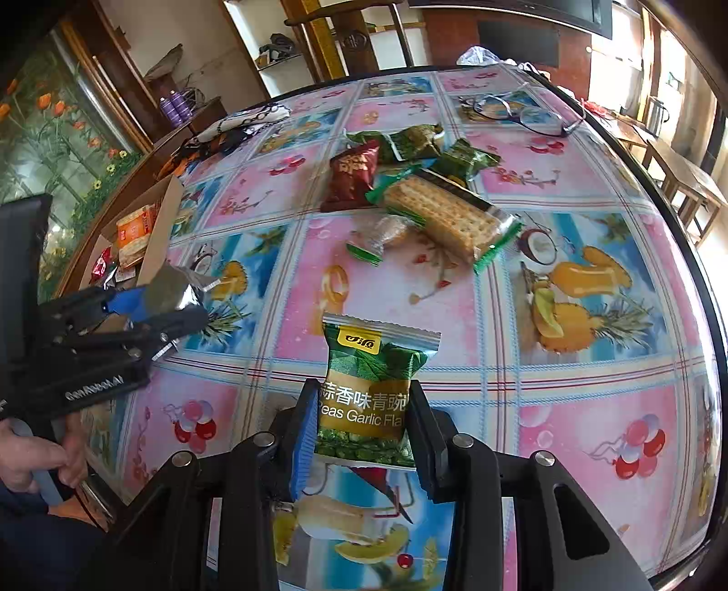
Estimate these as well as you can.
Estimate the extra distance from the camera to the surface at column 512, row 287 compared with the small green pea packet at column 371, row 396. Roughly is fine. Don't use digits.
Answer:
five centimetres
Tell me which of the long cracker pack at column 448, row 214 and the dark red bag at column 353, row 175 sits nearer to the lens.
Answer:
the long cracker pack
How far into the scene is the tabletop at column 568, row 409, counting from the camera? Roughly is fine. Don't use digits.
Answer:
twelve centimetres
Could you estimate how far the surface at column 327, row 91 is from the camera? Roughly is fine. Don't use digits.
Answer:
forty-five centimetres
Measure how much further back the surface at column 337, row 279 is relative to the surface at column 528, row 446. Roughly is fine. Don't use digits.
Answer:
eight centimetres
